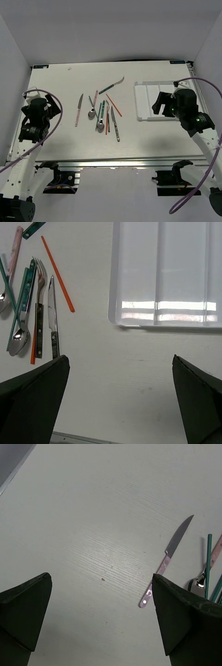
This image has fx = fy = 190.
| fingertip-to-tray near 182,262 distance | 0.259 metres |
